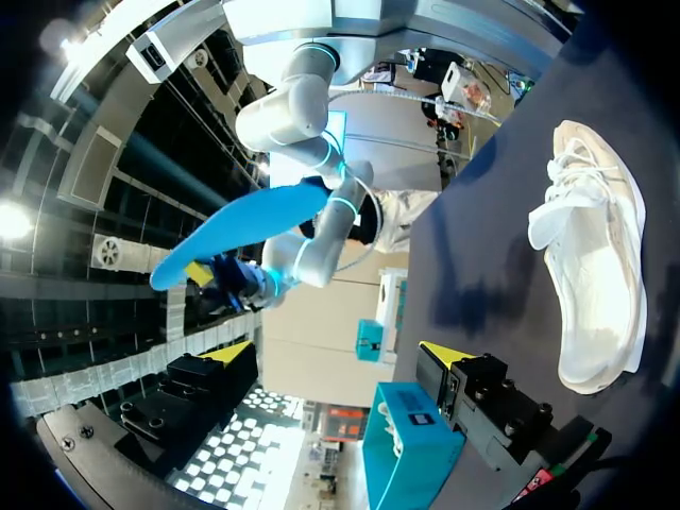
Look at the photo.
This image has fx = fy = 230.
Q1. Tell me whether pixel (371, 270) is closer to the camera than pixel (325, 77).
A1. no

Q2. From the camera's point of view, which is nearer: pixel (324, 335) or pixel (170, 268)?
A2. pixel (170, 268)

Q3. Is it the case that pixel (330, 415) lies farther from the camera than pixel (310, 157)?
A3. yes

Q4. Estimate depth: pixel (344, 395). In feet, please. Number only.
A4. 7.8

